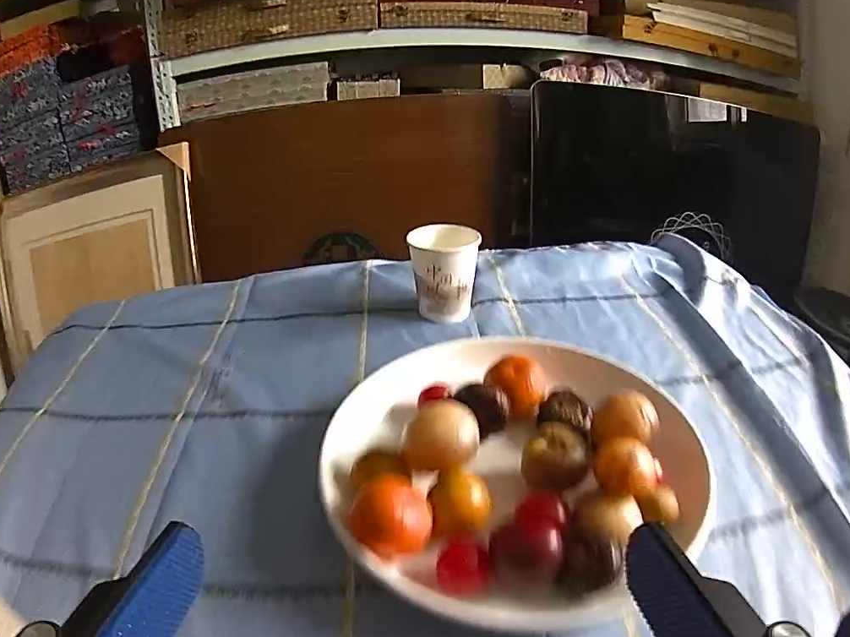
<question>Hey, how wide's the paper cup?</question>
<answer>0.059 m</answer>
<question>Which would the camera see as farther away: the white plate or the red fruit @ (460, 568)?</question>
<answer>the white plate</answer>
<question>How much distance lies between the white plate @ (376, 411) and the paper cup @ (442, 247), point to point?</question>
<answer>0.184 m</answer>
